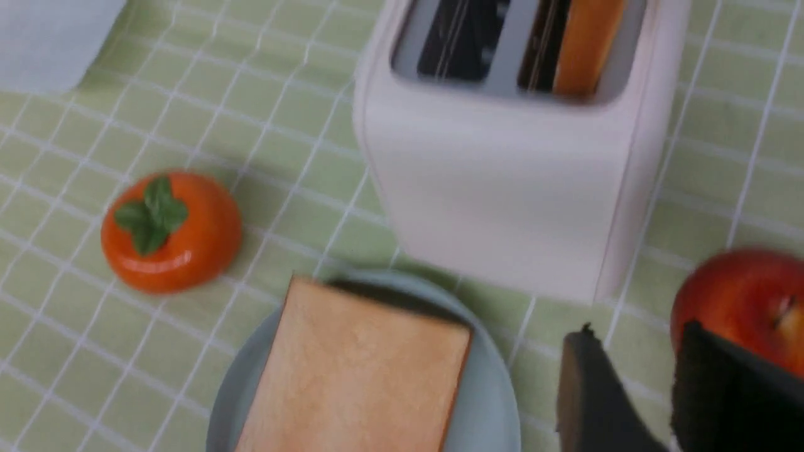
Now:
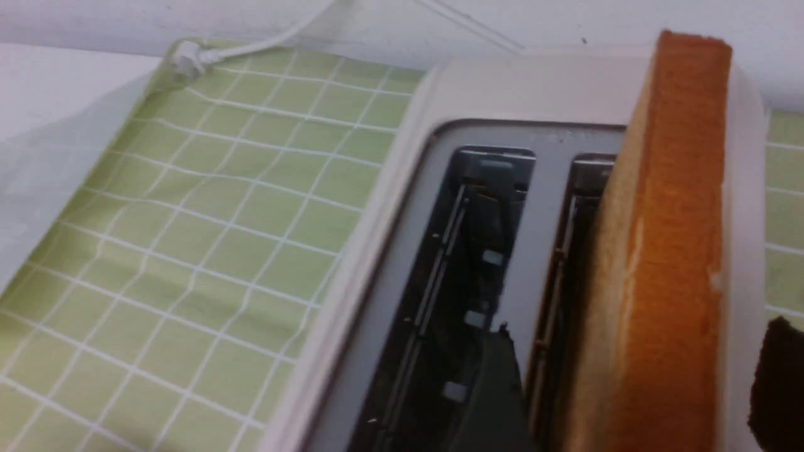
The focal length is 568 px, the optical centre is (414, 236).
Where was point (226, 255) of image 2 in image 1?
[286, 20]
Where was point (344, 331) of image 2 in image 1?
out of view
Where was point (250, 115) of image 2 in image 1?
out of view
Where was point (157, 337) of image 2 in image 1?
[235, 84]
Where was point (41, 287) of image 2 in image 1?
[128, 51]
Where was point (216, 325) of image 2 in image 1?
[284, 74]
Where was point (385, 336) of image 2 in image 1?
out of view
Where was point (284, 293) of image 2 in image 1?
[338, 48]
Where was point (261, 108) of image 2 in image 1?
out of view
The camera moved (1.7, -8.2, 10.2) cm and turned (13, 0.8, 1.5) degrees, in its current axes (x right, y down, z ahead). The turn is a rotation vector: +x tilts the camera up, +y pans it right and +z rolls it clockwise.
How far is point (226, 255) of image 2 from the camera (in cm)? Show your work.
Match in image 1: (286, 20)
Lens distortion: small
With the camera's turn undone = (286, 20) rotated by (-13, -0.8, -1.5) degrees = (281, 161)
Disparity in y = 161 - 255 = -94 px
Pixels from centre = 161 - 236 = -75 px
Depth = (focal length * move down - pixels from centre * move ahead) / disparity = (568 * (-8.2) - (-75) * 10.2) / (-94) = (-4657.6 - (-765)) / (-94) = -3892.6 / (-94) = 41.4 cm
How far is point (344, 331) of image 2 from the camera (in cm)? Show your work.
Match in image 1: out of view, so can't triangulate
Estimated depth ~ 17.2 cm
